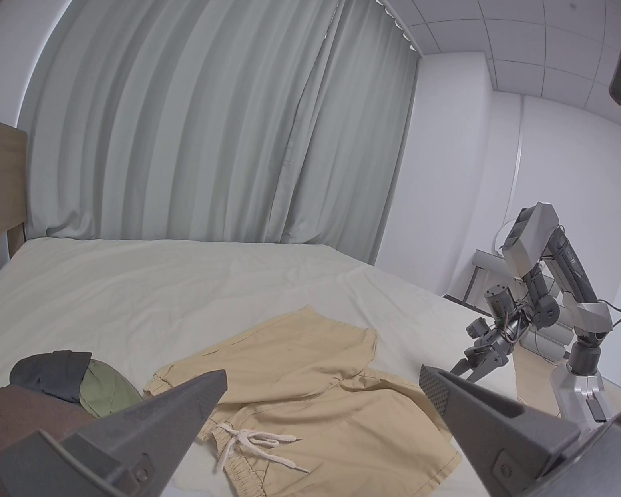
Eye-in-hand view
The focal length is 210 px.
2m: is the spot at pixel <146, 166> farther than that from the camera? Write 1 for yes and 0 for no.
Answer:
0
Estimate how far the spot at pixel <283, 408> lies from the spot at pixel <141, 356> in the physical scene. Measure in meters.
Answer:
0.27
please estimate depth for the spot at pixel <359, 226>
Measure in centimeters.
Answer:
205
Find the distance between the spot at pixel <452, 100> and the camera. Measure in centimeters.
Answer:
174
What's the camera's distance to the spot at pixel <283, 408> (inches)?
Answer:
10
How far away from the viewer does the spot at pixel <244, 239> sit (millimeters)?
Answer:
1346
